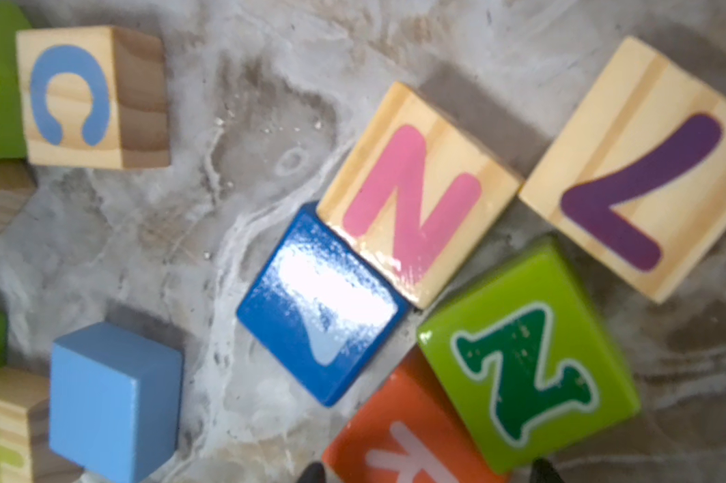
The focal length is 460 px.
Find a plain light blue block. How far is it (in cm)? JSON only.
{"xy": [117, 376], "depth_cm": 11.2}
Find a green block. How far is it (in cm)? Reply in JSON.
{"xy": [527, 362], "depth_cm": 7.8}
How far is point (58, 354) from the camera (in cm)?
11.7
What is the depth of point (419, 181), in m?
0.084
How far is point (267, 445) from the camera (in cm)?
12.1
